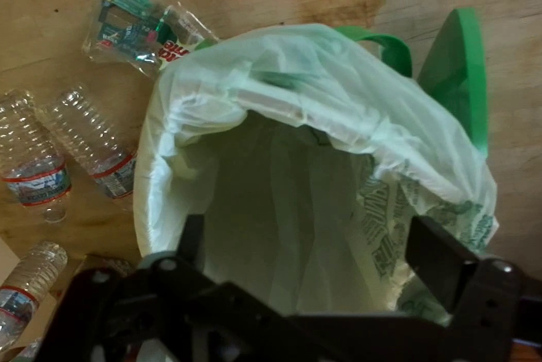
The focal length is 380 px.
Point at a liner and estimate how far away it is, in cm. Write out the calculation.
Position in the image: (344, 106)
Edge pixels: (148, 106), (488, 243)
Apparent span = sqrt((488 - 148)**2 + (243 - 106)**2) = 367 px
Real span ~ 19.1 cm
Depth = focal length * real span / apparent span = 380 * 19.1 / 367 = 19.8 cm
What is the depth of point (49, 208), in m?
0.503
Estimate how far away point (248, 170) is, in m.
0.445
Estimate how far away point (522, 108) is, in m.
0.381
